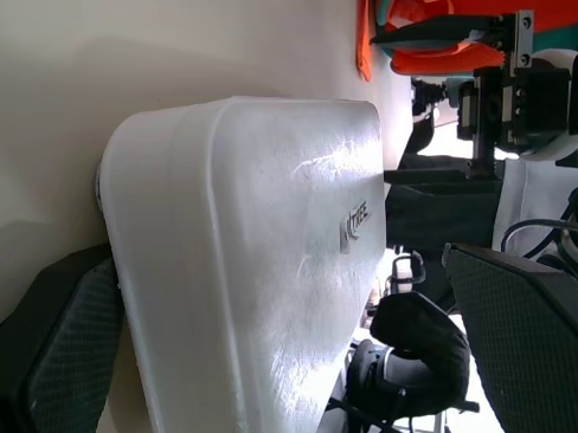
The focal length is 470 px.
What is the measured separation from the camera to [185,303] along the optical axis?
0.078 metres

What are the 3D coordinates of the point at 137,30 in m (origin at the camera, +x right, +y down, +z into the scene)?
(-0.033, -0.041, 0.100)

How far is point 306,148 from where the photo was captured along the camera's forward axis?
0.381ft

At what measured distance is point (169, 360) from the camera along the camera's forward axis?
0.272 ft

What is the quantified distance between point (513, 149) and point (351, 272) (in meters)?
0.181

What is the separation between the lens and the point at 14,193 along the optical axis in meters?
0.076

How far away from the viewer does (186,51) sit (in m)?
0.118

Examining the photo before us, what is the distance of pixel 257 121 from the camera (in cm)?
8.6

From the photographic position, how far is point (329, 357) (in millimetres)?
134

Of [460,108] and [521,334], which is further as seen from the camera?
[460,108]

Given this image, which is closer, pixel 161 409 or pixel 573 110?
pixel 161 409

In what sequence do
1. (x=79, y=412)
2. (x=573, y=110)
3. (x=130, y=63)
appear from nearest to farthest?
(x=79, y=412) → (x=130, y=63) → (x=573, y=110)

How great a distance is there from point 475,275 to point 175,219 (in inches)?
2.31

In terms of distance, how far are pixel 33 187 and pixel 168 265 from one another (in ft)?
0.093

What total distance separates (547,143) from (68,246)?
282 millimetres

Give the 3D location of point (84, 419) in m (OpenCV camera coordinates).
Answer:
(-0.032, 0.032, 0.070)

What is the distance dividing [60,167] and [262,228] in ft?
0.129

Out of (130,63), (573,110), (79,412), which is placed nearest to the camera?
(79,412)

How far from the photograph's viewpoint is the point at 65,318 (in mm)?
62

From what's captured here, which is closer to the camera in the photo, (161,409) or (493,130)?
(161,409)

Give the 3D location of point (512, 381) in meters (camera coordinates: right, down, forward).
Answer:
(0.037, 0.028, 0.080)

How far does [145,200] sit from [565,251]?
40.0 centimetres

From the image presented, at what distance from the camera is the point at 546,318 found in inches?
2.78
